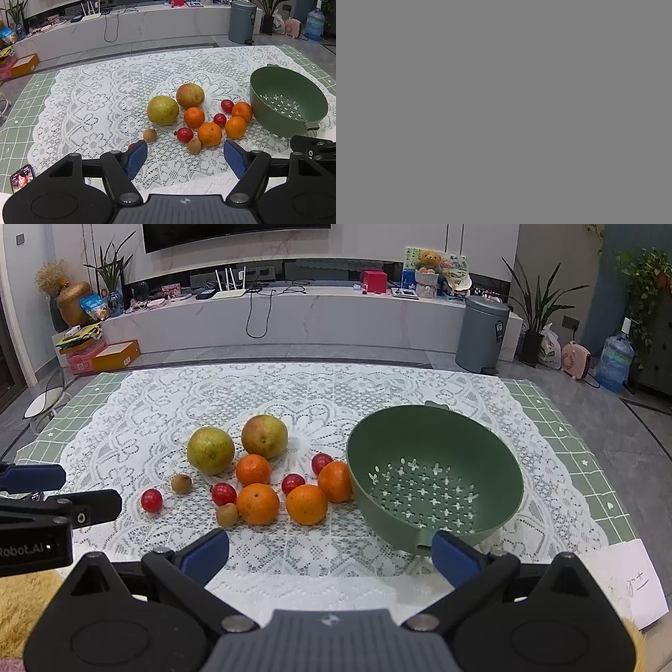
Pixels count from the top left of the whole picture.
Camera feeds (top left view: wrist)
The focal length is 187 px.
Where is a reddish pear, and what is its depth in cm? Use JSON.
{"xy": [189, 96], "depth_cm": 40.3}
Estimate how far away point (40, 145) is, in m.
0.337
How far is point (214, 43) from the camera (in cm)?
175.9
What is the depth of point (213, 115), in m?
0.426
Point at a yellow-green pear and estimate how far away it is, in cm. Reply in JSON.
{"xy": [163, 110], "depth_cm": 36.3}
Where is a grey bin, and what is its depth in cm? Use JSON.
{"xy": [242, 22], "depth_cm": 162.9}
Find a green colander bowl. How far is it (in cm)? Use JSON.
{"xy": [288, 102], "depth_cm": 45.4}
